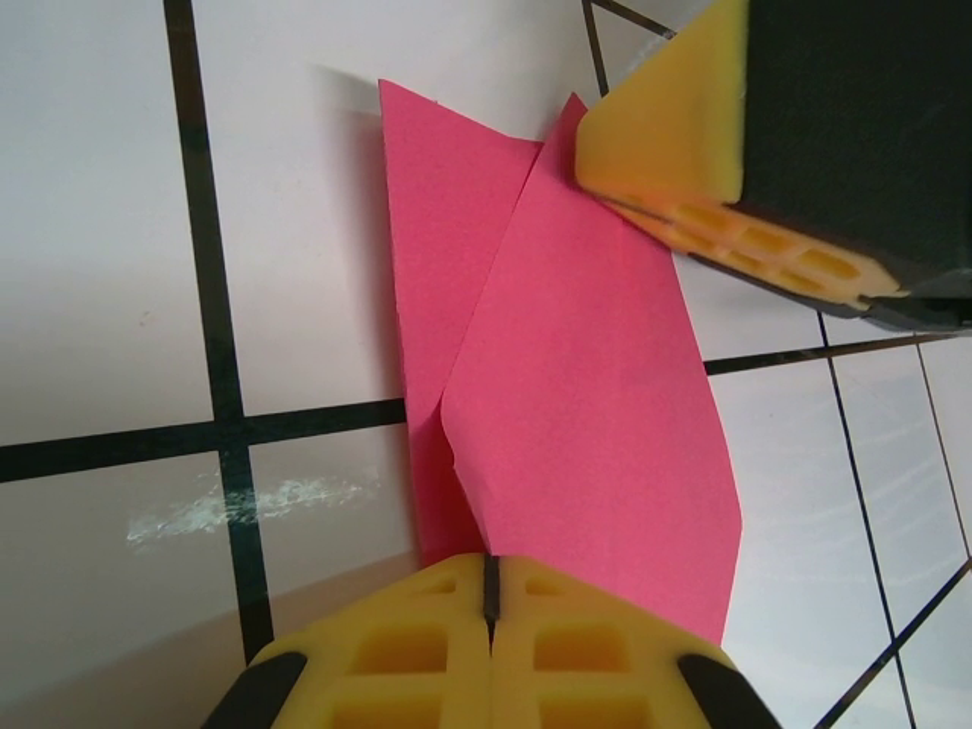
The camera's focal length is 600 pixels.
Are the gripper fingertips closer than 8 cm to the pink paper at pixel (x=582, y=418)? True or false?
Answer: true
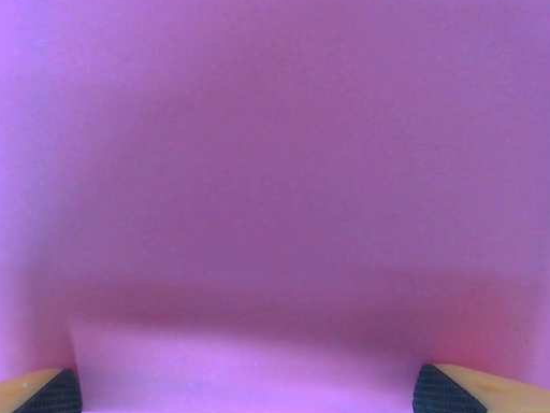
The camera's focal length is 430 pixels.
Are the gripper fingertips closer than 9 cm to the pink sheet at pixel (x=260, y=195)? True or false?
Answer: true
